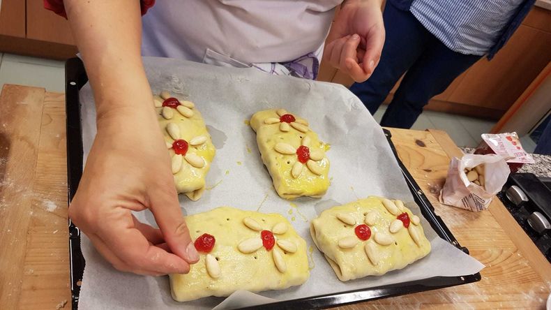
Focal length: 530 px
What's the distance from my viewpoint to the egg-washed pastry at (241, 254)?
about 50 cm
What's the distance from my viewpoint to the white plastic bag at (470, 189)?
about 64 cm
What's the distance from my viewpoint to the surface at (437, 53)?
about 93 cm
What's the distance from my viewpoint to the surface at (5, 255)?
about 45 cm
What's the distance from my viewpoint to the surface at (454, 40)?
about 89 cm
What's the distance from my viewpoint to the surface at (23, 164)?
about 51 cm
